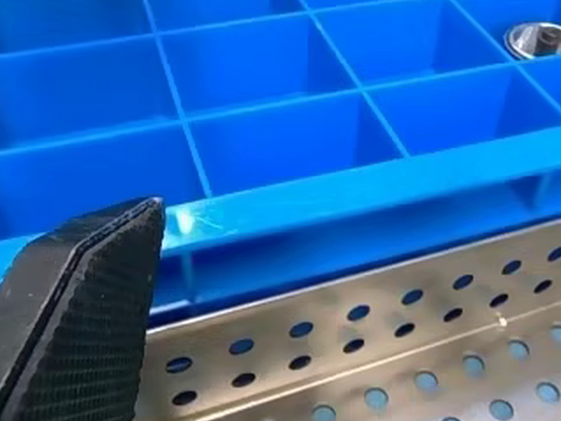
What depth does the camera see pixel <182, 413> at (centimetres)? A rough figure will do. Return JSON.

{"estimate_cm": 17}

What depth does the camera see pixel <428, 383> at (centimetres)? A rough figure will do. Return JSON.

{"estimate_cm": 19}

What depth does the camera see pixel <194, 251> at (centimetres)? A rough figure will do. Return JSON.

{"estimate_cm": 15}

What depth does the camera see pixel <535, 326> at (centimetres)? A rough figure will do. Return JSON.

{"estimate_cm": 20}

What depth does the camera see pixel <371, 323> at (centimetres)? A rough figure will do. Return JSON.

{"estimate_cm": 18}

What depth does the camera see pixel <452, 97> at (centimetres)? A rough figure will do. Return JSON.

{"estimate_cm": 22}

